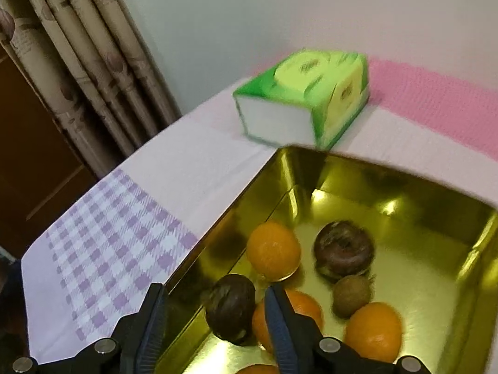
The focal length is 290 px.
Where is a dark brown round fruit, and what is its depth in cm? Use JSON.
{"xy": [230, 301], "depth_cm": 16.2}
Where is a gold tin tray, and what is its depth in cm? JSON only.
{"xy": [438, 264], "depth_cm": 15.3}
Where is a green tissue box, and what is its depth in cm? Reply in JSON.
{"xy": [305, 100], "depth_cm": 22.0}
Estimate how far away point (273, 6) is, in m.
0.417
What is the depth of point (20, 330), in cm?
92.0
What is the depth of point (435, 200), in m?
0.148
